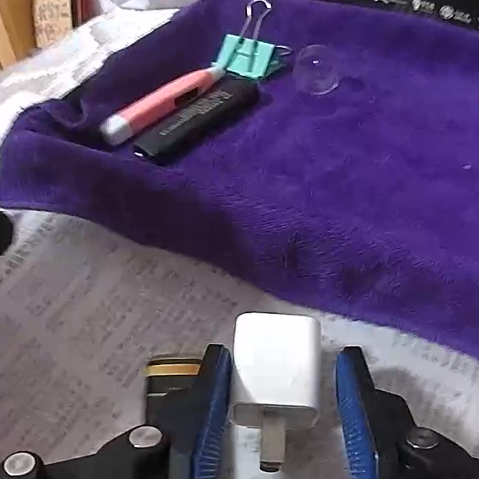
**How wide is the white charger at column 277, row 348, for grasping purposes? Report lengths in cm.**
2.2 cm

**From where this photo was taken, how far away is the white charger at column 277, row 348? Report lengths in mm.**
108 mm

